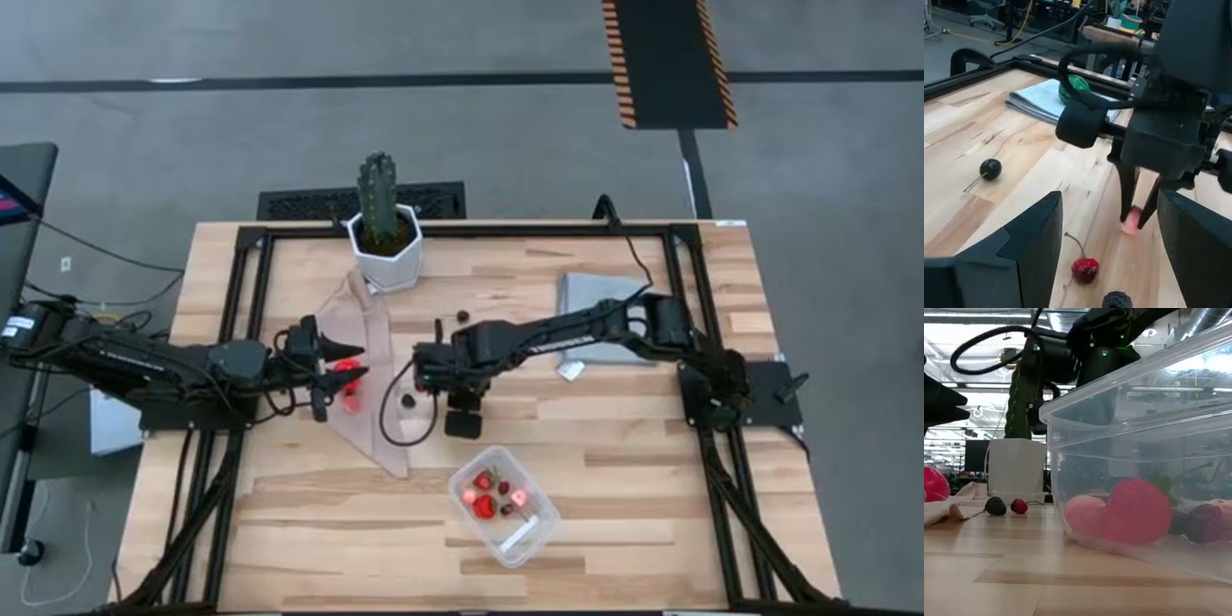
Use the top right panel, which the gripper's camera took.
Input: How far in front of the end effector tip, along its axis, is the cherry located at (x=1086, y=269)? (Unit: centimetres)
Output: 9.6 centimetres
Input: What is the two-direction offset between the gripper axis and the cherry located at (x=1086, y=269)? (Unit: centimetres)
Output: 0.7 centimetres to the left / 11.9 centimetres down
